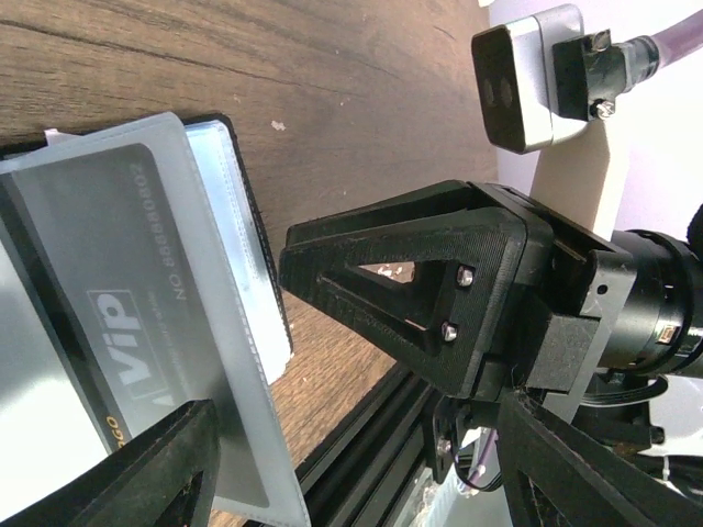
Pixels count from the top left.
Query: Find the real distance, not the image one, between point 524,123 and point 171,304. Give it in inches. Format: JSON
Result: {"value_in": 4.6}
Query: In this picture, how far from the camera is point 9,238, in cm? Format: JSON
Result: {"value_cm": 9.7}
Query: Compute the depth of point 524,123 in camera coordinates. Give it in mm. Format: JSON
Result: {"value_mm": 138}
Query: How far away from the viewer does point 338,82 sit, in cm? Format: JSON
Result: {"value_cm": 23.6}
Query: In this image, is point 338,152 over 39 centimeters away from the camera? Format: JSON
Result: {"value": false}
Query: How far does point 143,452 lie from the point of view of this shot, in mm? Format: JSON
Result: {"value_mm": 67}
